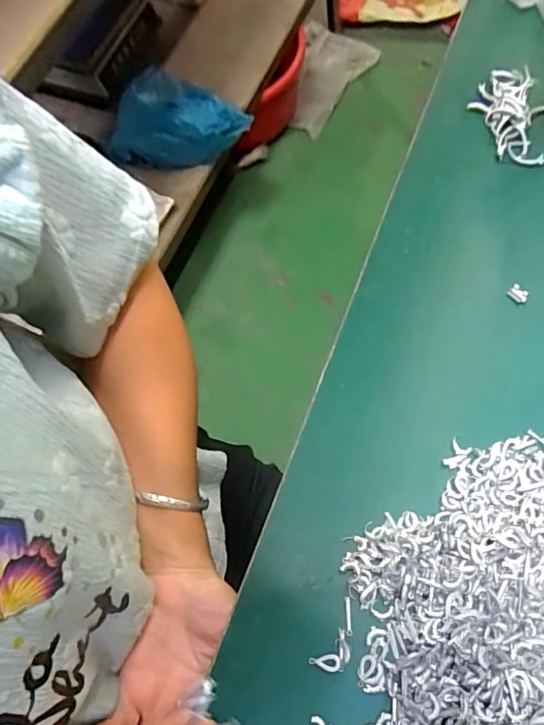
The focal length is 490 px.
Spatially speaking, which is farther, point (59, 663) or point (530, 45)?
point (530, 45)

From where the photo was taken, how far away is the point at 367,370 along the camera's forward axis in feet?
1.18

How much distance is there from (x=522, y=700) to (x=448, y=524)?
0.357 feet

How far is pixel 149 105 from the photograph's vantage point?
4.092ft

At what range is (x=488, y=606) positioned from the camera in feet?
0.79

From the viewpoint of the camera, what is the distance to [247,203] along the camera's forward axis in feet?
5.00

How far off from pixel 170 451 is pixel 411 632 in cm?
19.6

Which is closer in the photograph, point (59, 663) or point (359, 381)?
point (59, 663)

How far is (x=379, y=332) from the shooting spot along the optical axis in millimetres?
376

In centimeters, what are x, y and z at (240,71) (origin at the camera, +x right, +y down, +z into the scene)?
(-4.1, -62.7, 140.1)

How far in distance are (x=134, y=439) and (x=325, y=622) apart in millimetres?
171

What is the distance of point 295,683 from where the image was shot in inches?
9.85

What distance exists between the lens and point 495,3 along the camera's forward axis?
52.0 cm

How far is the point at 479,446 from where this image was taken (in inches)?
12.20

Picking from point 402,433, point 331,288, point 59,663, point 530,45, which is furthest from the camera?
point 331,288

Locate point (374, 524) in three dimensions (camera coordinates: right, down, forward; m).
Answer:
(0.067, 0.105, 0.293)

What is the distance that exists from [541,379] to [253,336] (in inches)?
38.19

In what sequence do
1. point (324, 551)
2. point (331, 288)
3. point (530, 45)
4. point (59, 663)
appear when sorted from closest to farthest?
point (59, 663)
point (324, 551)
point (530, 45)
point (331, 288)

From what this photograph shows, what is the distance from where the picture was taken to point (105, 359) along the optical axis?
0.35 m

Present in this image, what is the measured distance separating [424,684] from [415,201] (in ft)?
1.18

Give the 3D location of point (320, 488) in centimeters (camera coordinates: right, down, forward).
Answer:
(3.4, 8.6, 31.5)

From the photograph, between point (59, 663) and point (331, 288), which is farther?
point (331, 288)

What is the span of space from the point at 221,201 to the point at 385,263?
122.1cm
